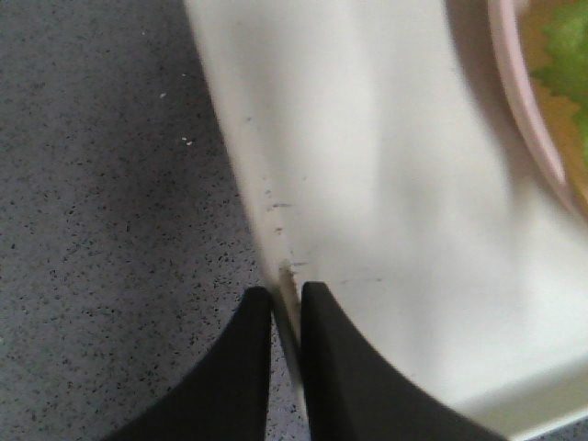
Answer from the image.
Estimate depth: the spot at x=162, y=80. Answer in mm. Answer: 315 mm
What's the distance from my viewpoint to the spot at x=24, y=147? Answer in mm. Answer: 301 mm
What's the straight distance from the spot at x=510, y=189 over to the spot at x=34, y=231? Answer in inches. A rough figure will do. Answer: 11 in
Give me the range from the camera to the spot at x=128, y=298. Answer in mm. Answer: 278 mm
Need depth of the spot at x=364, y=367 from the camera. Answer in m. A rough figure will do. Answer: 0.08 m
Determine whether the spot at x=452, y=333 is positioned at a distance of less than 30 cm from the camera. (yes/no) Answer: yes
